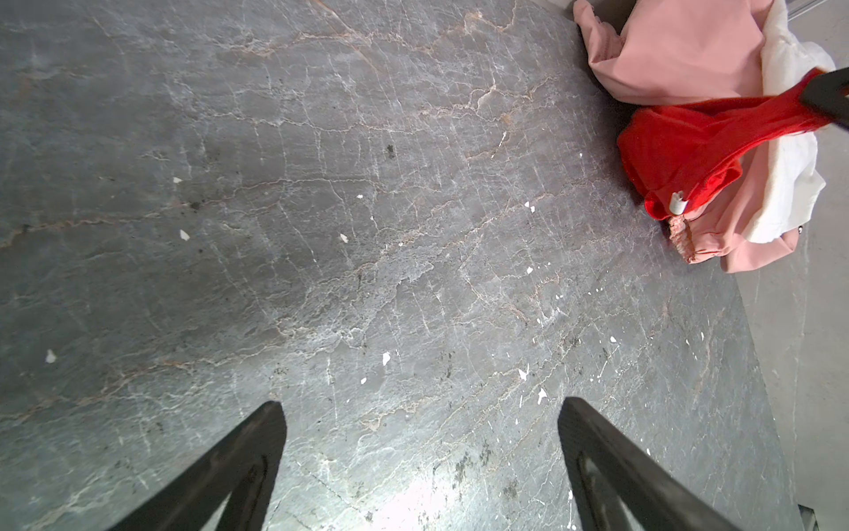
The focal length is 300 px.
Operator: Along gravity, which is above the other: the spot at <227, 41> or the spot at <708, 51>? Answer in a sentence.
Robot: The spot at <708, 51> is higher.
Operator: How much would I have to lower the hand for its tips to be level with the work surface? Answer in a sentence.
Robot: I'd estimate 7.7 centimetres.
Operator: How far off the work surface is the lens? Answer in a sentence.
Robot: It's 16.6 centimetres up.
